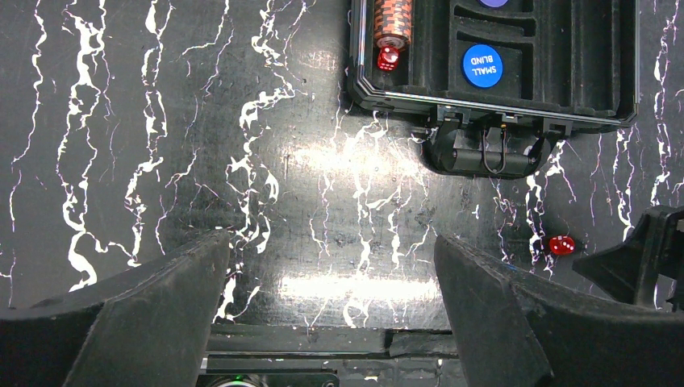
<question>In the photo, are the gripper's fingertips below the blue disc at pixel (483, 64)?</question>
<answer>Yes.</answer>
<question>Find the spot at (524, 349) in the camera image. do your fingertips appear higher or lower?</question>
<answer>In the camera image, the fingertips appear higher than the spot at (524, 349).</answer>
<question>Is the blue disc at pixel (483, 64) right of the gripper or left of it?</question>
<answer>Aligning the TCP with the blue disc at pixel (483, 64) requires a shift to the right.</answer>
